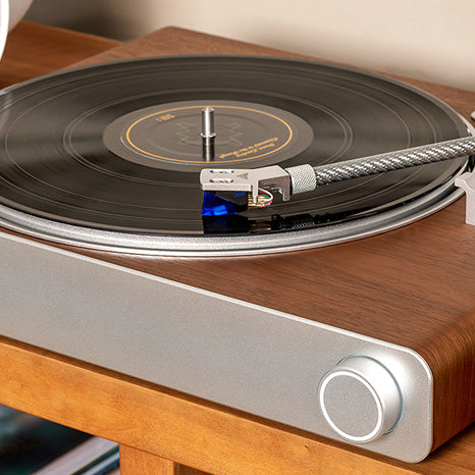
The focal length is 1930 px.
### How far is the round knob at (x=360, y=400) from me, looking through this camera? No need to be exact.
~91 centimetres

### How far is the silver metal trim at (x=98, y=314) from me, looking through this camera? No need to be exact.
~100 centimetres

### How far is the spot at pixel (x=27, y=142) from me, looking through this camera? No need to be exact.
~114 centimetres

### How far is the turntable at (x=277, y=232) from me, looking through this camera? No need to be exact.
~101 centimetres

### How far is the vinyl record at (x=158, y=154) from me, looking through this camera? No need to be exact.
~112 centimetres

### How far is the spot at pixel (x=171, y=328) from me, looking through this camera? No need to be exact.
~97 centimetres

